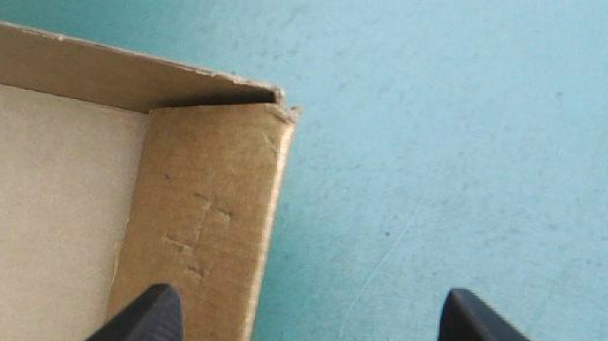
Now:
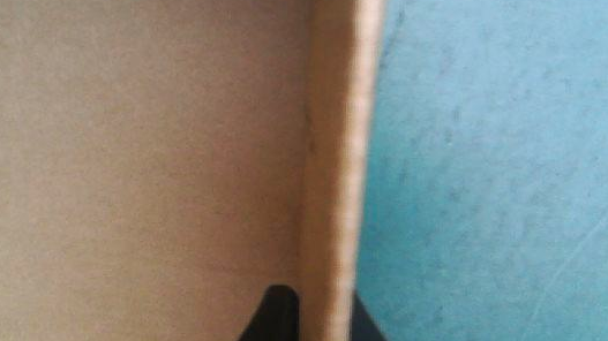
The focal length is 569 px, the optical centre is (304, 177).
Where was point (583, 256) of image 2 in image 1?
[366, 294]
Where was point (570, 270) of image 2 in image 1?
[359, 303]
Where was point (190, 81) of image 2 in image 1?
[121, 186]
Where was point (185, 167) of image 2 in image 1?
[113, 241]
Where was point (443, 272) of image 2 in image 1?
[282, 308]
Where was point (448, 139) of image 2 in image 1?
[281, 222]
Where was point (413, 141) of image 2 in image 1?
hidden
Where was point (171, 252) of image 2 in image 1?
[100, 300]
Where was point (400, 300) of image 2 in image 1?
[255, 328]
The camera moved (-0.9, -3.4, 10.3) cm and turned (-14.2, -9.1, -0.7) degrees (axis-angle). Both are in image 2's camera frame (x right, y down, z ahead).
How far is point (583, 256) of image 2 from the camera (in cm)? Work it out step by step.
Match in image 1: (366, 294)
Lens distortion: small
With the camera's turn undone = (366, 294) rotated by (14.2, 9.1, 0.7) degrees = (457, 154)
Disparity in x = 457 - 583 = -126 px
Pixels from centre = 457 - 304 = 153 px
Depth = (focal length × move right - pixels from centre × move ahead) / disparity = (569 × (-0.9) - 153 × 10.3) / (-126) = (-512.1 - 1575.9) / (-126) = -2088 / (-126) = 16.6 cm
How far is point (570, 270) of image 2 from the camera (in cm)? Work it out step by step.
Match in image 1: (359, 303)
Lens distortion: small
With the camera's turn undone = (359, 303) rotated by (14.2, 9.1, 0.7) degrees = (450, 162)
Disparity in x = 450 - 570 = -120 px
Pixels from centre = 450 - 304 = 146 px
Depth = (focal length × move right - pixels from centre × move ahead) / disparity = (569 × (-0.9) - 146 × 10.3) / (-120) = (-512.1 - 1503.8) / (-120) = -2015.9 / (-120) = 16.8 cm
